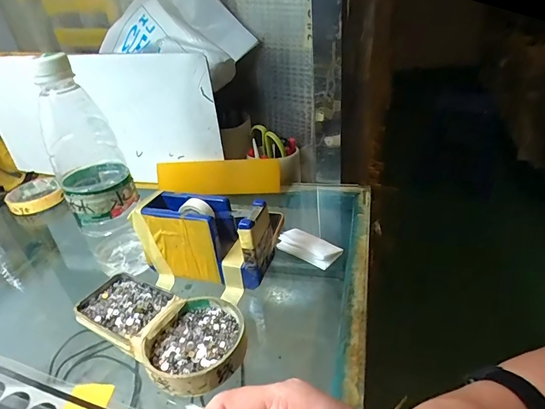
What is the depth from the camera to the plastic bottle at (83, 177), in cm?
36.3
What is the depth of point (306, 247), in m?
0.39
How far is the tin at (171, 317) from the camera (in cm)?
30.0
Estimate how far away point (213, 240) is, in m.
0.35
